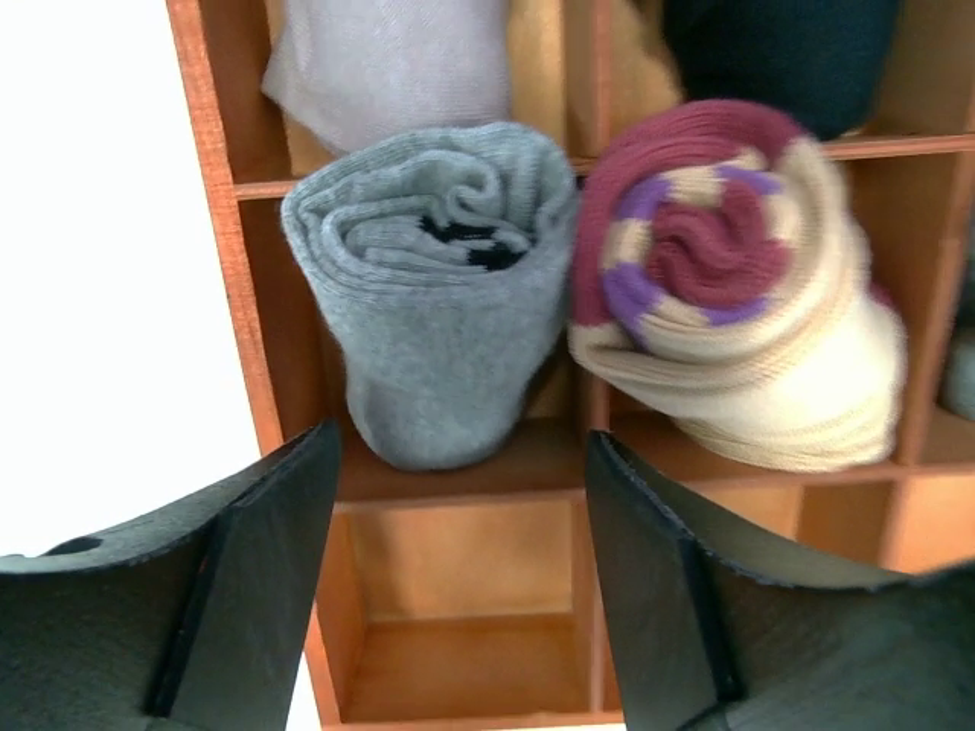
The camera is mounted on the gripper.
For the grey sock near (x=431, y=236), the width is 5.5 centimetres.
